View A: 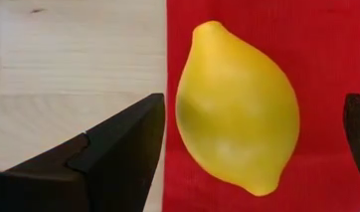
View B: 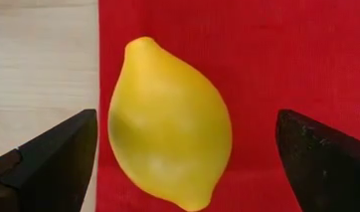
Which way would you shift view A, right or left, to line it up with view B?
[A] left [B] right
[A]
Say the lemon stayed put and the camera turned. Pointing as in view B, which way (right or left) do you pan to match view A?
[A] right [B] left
[B]
